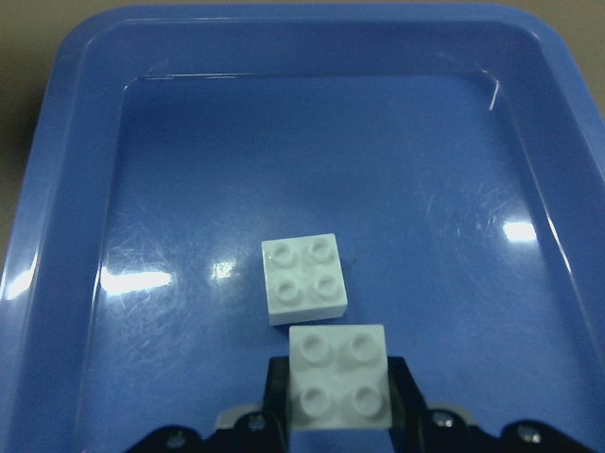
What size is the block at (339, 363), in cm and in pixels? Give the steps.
Real size ≈ 3.2 cm
Opposite edges: (339, 326), (341, 429)
Size in pixels = √((341 - 339)² + (429 - 326)²) = 103 px
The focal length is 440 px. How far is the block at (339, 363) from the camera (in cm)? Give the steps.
Distance = focal length × real size / size in pixels = 440 × 3.2 / 103 = 13.7 cm
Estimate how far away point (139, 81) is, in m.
0.248
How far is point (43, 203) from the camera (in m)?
0.178
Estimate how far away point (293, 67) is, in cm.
25.4
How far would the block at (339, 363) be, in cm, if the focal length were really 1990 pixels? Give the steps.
Distance = focal length × real size / size in pixels = 1990 × 3.2 / 103 = 61.8 cm
